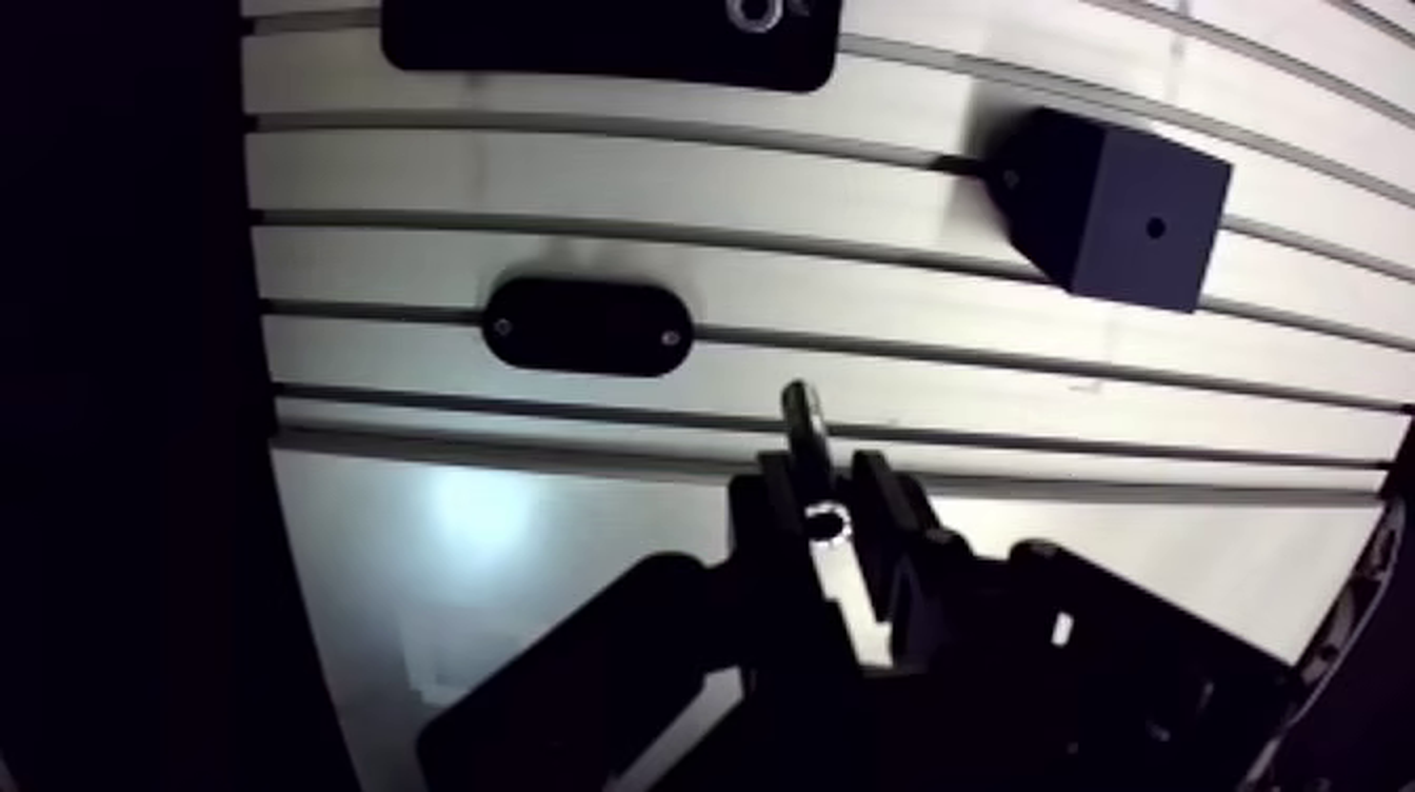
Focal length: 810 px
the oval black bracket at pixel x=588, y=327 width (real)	4.5 centimetres.
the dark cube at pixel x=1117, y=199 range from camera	29.8 centimetres.
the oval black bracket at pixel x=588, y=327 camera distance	38.5 centimetres.
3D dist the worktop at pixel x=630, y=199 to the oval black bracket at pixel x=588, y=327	6.4 centimetres.
